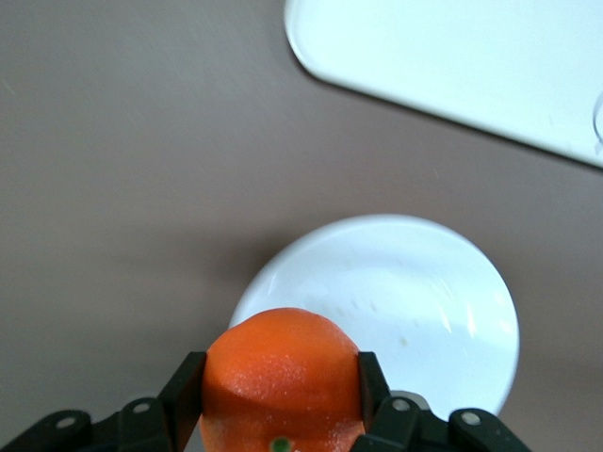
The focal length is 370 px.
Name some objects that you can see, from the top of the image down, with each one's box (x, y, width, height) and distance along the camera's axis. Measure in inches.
white cutting board: [285, 0, 318, 167], 10.7 in
white plate: [231, 216, 288, 203], 11.9 in

